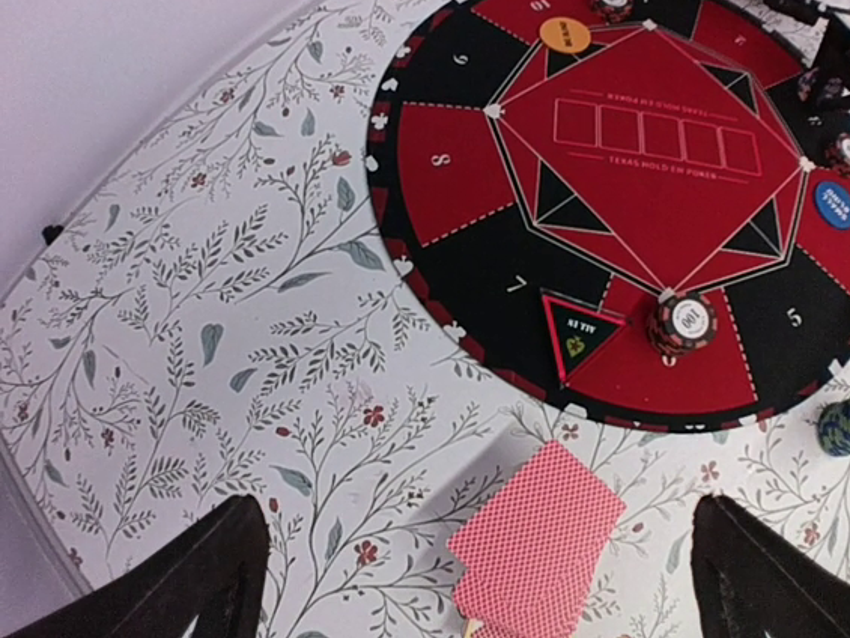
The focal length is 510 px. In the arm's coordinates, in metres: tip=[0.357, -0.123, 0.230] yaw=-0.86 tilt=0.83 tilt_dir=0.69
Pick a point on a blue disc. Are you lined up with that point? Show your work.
Blue disc: at (834, 202)
Going straight down, the gripper lands at: (472, 488)
Gap right in the picture ≈ 0.321 m
Gap up in the picture ≈ 0.212 m
Picture right, in the arm's axes = (cos(yaw), sin(yaw)) = (cos(-0.86), sin(-0.86)) = (0.652, -0.758)
Picture up, in the arm's axes = (-sin(yaw), cos(yaw)) = (0.758, 0.652)
Move = gap right · picture right + gap up · picture up = 0.321 · (0.652, -0.758) + 0.212 · (0.758, 0.652) = (0.370, -0.105) m
New position = tip + move = (0.357, -0.123) + (0.370, -0.105) = (0.727, -0.228) m
Distance to move = √(0.370² + (-0.105)²) = 0.385 m
Lined up (within 0.02 m)? 0.385 ≥ 0.02, so no
